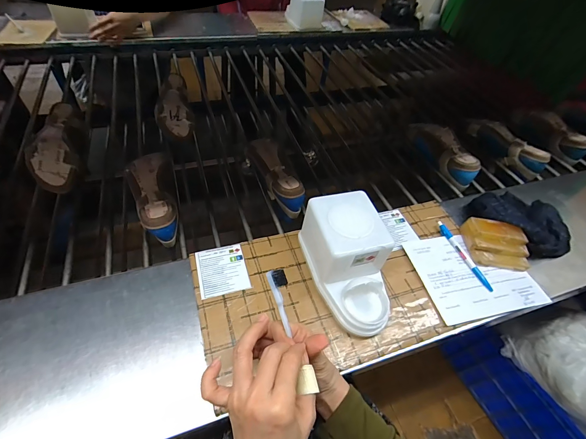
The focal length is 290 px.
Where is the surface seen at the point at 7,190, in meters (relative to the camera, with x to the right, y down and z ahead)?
(-0.980, -0.097, 0.946)

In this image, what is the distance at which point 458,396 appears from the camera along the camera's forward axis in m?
1.143

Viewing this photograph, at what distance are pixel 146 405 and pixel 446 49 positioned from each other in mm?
1694

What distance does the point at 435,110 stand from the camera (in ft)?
3.186

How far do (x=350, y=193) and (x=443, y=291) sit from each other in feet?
0.715

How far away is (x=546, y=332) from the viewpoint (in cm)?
85.3

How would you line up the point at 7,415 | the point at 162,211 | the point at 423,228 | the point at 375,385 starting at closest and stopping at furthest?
the point at 7,415
the point at 162,211
the point at 423,228
the point at 375,385

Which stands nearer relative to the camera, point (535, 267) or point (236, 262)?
point (236, 262)

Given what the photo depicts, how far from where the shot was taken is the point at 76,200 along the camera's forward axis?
0.620 metres

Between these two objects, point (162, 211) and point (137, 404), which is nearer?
point (137, 404)

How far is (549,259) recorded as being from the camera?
1.881ft

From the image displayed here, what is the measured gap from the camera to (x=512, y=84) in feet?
3.902

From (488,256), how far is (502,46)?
1111 millimetres

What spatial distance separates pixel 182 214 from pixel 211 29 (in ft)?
2.524

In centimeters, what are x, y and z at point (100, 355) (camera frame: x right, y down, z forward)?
(-25.5, 17.8, 37.1)

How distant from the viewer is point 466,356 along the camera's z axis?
1105 mm

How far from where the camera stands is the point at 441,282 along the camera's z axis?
497 millimetres

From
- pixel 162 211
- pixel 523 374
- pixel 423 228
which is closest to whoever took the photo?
pixel 162 211

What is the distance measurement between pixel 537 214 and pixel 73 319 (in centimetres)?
81.3

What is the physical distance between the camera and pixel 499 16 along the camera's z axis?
3.839 feet

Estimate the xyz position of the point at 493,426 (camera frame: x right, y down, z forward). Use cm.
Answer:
(71.2, 74.3, 109.7)

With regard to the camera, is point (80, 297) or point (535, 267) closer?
point (80, 297)

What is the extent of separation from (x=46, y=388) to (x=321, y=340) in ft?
1.123
